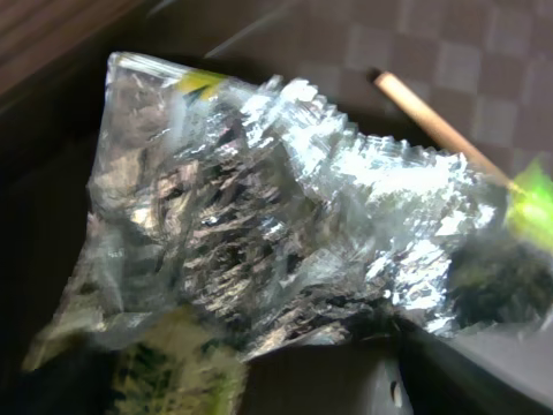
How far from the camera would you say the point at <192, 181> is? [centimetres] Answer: 8.2 centimetres
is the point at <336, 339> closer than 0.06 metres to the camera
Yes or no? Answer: No
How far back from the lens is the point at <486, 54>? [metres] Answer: 0.106 metres
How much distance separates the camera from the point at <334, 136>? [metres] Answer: 0.084 metres
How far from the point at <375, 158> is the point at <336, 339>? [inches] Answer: 1.8 inches
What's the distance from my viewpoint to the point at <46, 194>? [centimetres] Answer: 9.7 centimetres
